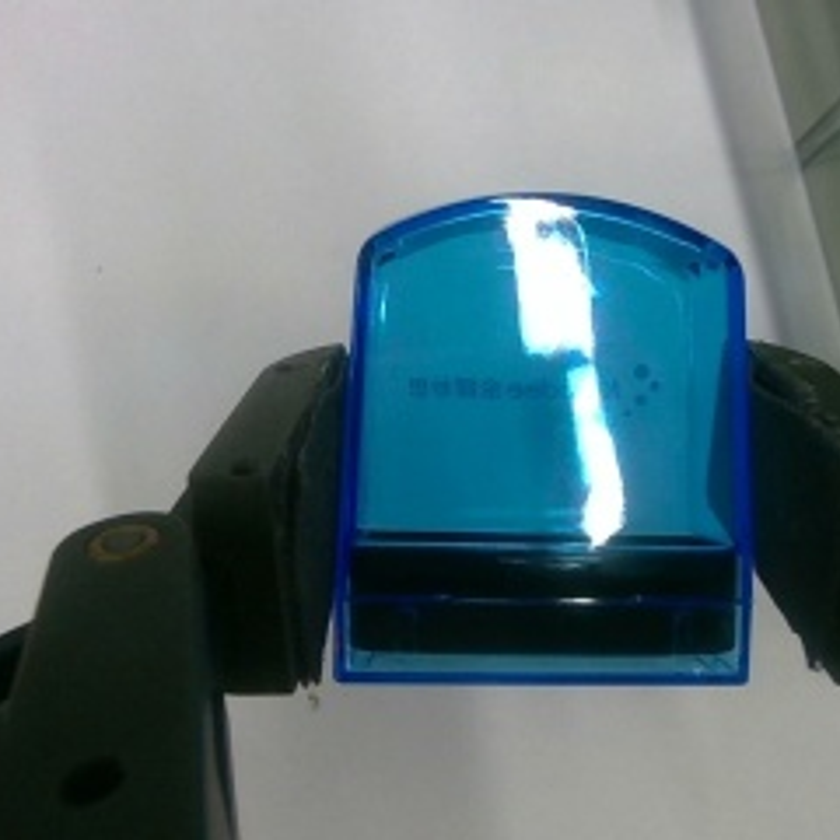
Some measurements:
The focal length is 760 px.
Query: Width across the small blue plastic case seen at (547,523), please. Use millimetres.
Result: A grasp on the small blue plastic case seen at (547,523) requires a jaw opening of about 45 mm.
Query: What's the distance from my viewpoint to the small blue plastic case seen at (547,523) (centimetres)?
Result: In this image, the depth of the small blue plastic case seen at (547,523) is roughly 8.5 cm.
